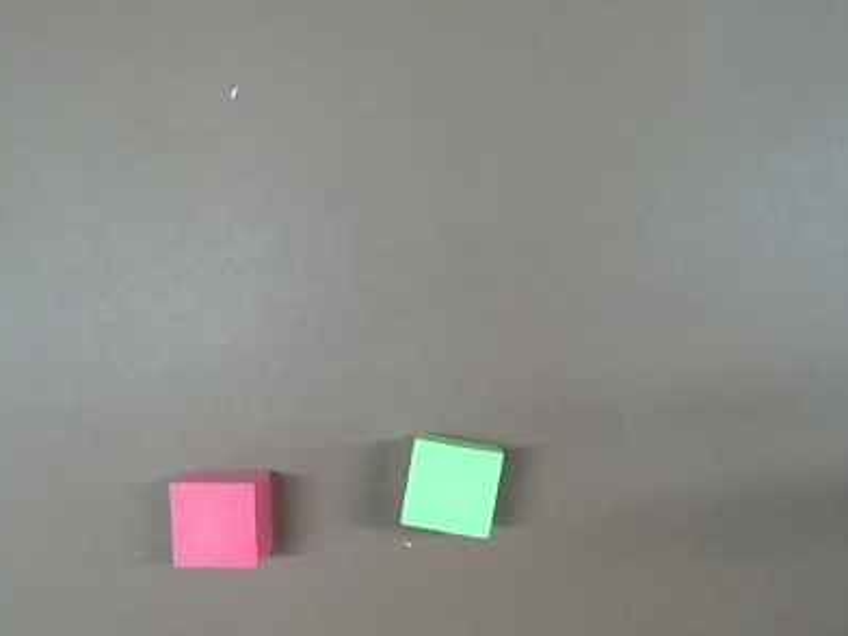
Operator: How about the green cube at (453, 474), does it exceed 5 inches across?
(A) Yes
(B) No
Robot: (B)
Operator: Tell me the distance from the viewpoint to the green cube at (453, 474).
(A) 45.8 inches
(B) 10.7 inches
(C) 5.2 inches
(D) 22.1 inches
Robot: (D)
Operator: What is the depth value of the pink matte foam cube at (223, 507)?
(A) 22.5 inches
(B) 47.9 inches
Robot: (A)
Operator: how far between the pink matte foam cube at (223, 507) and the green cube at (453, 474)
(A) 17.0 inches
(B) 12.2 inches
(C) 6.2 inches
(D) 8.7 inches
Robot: (C)
